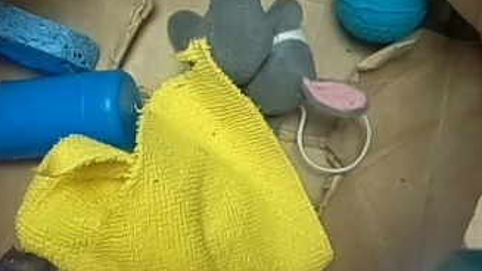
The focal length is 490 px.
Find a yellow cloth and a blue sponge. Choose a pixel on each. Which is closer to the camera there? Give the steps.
Yellow cloth: at (182, 236), depth ≈ 17.1 cm
Blue sponge: at (28, 39), depth ≈ 19.8 cm
Comparison: 17.1 < 19.8
Closer: yellow cloth
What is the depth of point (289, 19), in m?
0.199
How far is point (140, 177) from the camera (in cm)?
16.6
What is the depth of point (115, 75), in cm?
19.1
